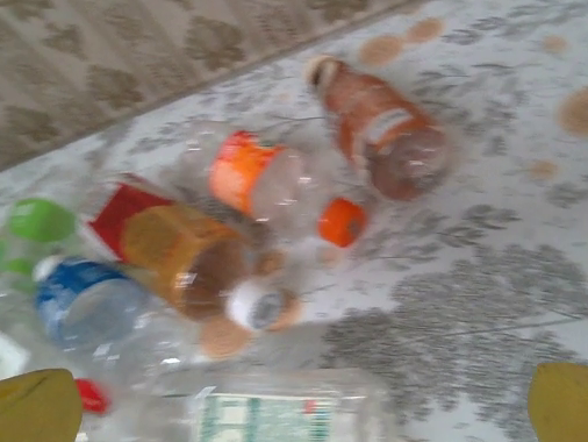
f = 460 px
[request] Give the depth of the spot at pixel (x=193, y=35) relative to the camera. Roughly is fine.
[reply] about 473 mm
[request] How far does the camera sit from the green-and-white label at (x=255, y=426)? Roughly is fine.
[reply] about 215 mm
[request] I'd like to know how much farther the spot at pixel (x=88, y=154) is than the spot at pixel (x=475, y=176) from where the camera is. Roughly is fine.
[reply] about 230 mm
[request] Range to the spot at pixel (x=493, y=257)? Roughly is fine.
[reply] about 265 mm
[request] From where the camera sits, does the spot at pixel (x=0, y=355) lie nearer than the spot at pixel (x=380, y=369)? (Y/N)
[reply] N
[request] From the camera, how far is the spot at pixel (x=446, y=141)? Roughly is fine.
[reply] about 273 mm
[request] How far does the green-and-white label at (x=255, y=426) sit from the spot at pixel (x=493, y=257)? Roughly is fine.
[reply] about 163 mm
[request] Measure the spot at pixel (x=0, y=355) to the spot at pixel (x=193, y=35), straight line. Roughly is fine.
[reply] about 343 mm
